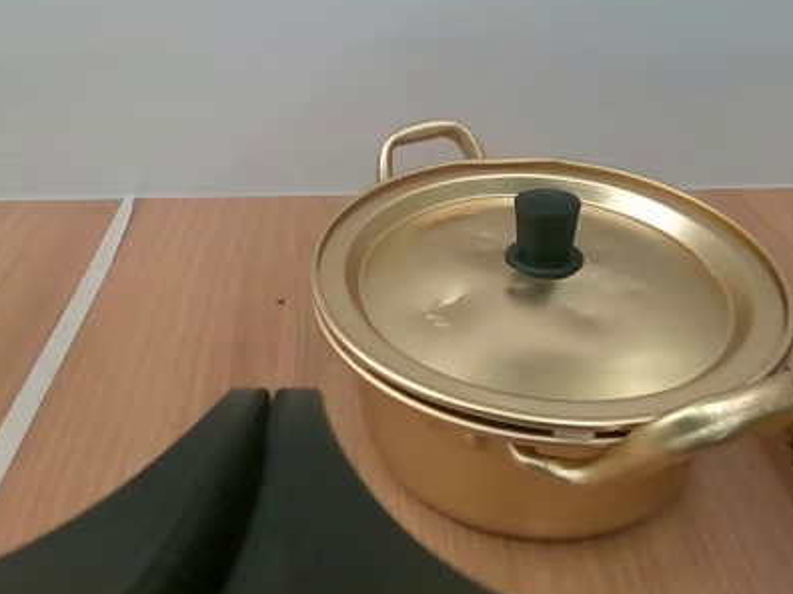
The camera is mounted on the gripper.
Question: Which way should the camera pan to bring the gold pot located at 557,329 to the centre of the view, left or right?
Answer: right

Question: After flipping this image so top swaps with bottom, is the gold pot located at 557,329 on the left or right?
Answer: right

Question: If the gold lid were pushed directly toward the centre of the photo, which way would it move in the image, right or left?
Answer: left

